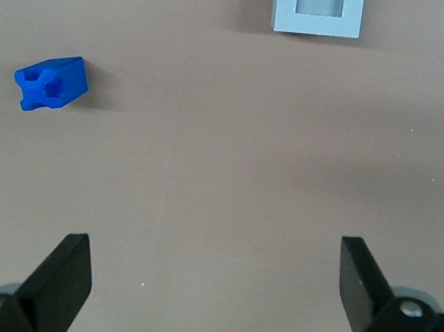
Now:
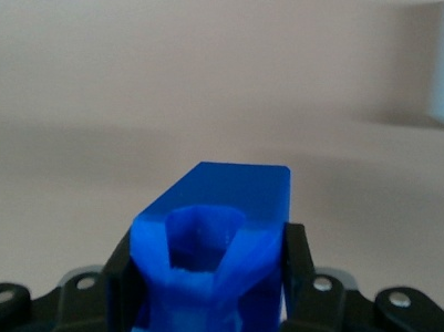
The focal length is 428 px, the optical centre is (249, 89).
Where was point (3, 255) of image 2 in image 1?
[2, 120]
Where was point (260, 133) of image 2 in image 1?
[164, 37]
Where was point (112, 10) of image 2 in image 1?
out of view
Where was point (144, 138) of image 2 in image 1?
[90, 41]
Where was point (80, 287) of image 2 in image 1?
on the gripper
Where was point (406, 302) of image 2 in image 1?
on the gripper
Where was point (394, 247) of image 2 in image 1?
[257, 114]
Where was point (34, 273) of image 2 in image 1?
[23, 132]
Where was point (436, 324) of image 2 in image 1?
on the gripper
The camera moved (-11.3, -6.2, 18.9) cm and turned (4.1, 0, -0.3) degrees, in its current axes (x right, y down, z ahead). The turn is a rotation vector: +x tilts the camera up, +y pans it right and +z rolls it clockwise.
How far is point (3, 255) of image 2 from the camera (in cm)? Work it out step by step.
Same point in image 1: (2, 120)
Lens distortion: small
With the camera's turn undone = (2, 120) rotated by (-4.1, 0, 0.3) degrees = (0, 150)
Disparity in y = 150 - 255 = -105 px
Pixels from centre = 150 - 89 = 61 px
Depth = (focal length × move down - pixels from centre × move ahead) / disparity = (428 × (-6.2) - 61 × 18.9) / (-105) = (-2653.6 - 1152.9) / (-105) = -3806.5 / (-105) = 36.3 cm
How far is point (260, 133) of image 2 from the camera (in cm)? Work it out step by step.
Same point in image 1: (164, 37)
Lens distortion: small
With the camera's turn undone = (164, 37) rotated by (-4.1, 0, 0.3) degrees = (165, 67)
Disparity in x = 165 - 260 = -95 px
Pixels from centre = 165 - 249 = -84 px
Depth = (focal length × move right - pixels from centre × move ahead) / disparity = (428 × (-11.3) - (-84) × 18.9) / (-95) = (-4836.4 - (-1587.6)) / (-95) = -3248.8 / (-95) = 34.2 cm
